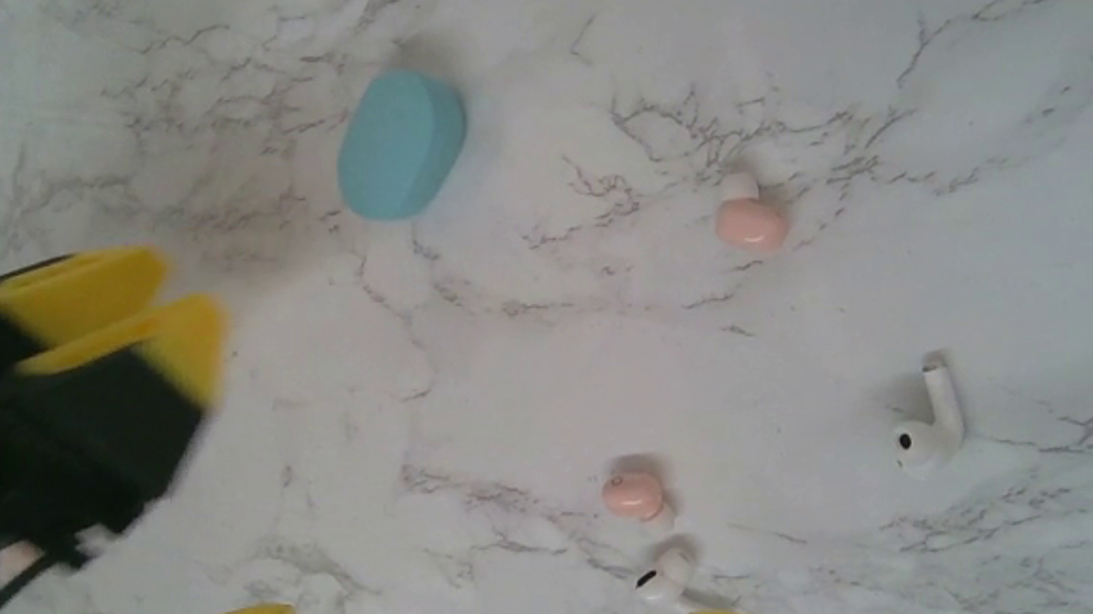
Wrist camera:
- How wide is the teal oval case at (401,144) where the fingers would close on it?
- 4.3 cm
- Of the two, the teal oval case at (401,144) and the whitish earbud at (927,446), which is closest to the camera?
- the whitish earbud
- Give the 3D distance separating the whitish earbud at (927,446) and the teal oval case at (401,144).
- 20.1 cm
